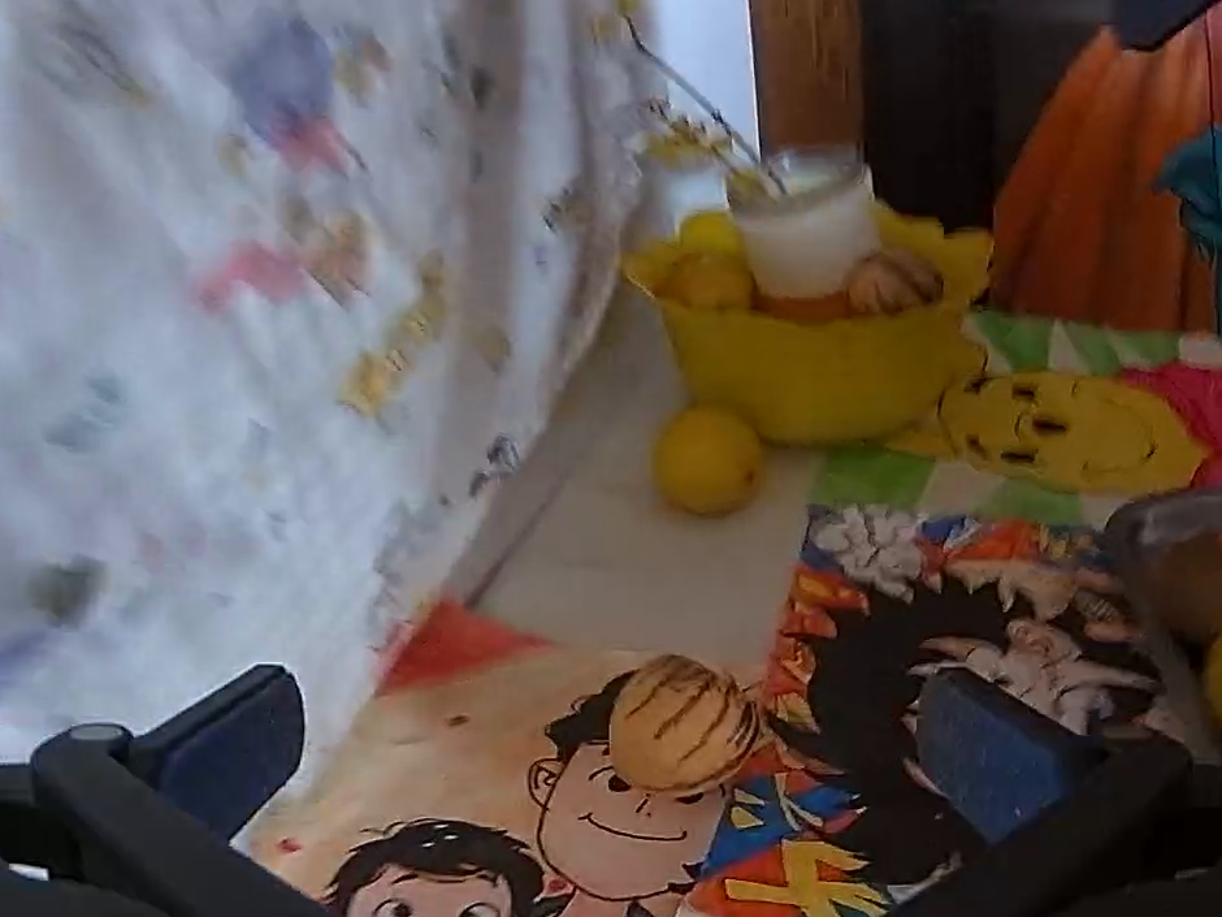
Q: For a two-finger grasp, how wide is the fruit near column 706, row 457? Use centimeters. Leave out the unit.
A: 5.6
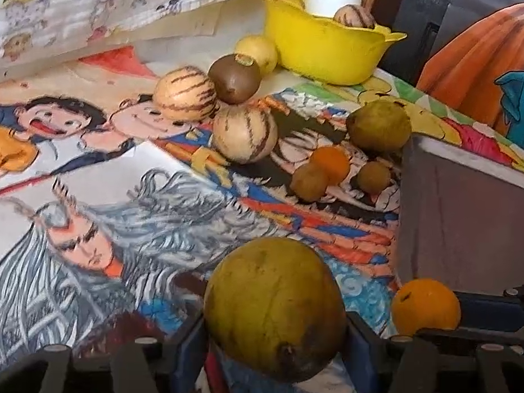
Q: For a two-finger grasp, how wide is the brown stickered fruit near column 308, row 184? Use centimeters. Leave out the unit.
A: 2.8
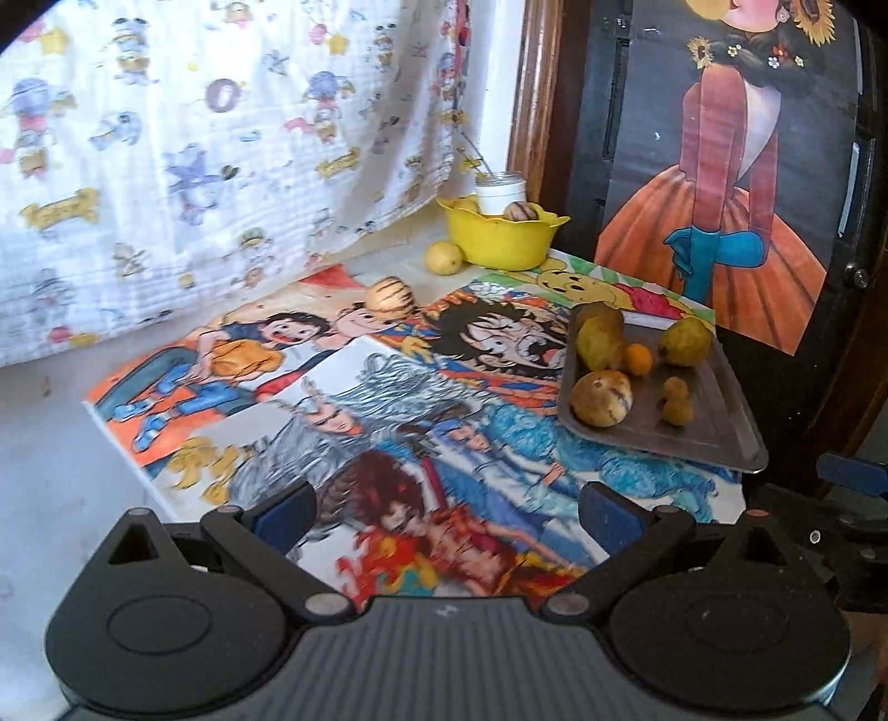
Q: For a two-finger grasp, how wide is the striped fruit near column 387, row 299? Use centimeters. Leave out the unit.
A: 4.9
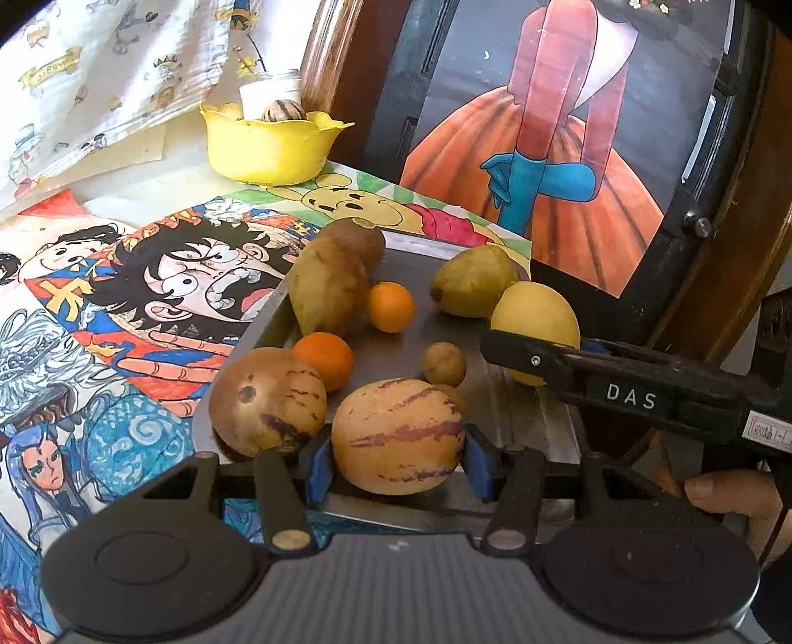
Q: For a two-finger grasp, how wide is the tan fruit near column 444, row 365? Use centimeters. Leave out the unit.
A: 2.5
